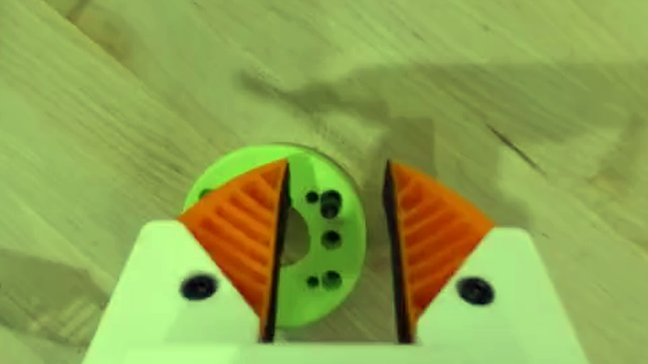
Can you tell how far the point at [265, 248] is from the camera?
Approx. 13.3 cm.
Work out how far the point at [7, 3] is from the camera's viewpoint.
Approx. 24.9 cm.
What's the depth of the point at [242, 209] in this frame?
Approx. 14.8 cm.
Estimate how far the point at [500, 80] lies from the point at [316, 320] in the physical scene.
Approx. 14.8 cm.
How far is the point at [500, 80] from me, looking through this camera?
Approx. 22.9 cm.
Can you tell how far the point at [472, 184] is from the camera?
Approx. 23.6 cm.
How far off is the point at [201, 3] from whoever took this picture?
Approx. 23.9 cm.
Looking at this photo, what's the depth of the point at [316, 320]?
Approx. 25.2 cm.
